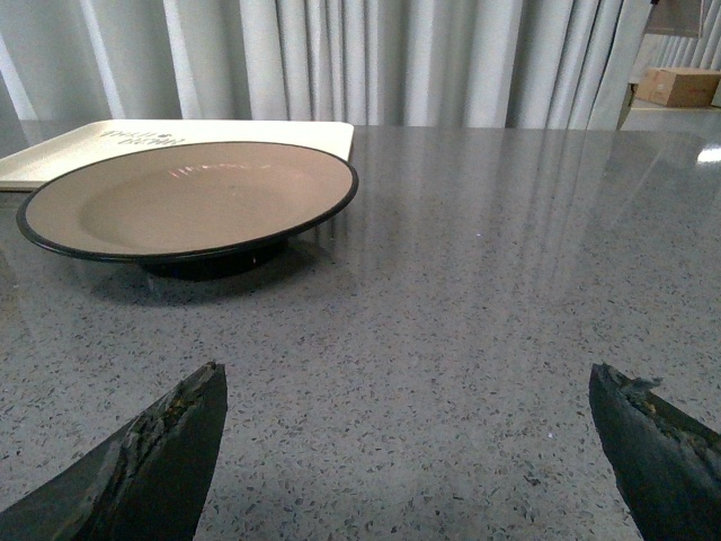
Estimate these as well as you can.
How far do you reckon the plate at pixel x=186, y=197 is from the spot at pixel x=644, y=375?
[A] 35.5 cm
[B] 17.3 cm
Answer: [A]
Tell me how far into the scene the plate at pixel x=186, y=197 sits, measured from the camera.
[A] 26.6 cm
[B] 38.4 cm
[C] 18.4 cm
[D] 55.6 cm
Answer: [B]
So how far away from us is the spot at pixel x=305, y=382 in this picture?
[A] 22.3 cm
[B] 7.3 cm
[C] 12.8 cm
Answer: [A]
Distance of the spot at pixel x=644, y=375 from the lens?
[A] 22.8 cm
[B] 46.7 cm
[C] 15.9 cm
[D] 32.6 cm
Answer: [A]
